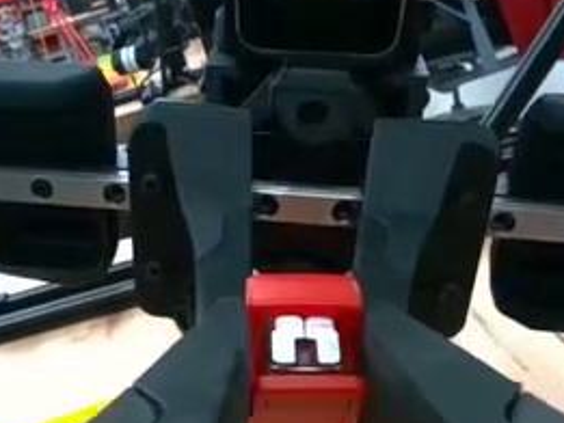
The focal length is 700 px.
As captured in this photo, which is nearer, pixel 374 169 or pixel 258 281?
pixel 258 281

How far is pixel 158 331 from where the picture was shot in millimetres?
618

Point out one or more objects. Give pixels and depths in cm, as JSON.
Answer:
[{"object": "red stapler", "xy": [303, 367], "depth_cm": 10.1}]

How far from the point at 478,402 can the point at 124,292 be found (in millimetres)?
632

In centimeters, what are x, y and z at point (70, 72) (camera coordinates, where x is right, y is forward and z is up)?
(-5.5, 18.0, 3.6)

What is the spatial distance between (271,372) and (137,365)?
49.7 centimetres

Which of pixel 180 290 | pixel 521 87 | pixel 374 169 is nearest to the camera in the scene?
pixel 374 169

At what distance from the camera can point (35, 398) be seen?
56.4 centimetres

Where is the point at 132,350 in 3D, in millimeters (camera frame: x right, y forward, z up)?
(-130, 597, -121)

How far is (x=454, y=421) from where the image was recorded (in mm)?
69

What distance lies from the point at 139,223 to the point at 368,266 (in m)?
0.062

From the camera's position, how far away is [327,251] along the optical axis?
0.194 metres

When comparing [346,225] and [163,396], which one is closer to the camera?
[163,396]

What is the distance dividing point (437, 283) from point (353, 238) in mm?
29

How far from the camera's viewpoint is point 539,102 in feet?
0.598

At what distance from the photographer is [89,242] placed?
0.204m

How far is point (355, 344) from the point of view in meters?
0.102

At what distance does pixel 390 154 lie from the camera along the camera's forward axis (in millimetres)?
161
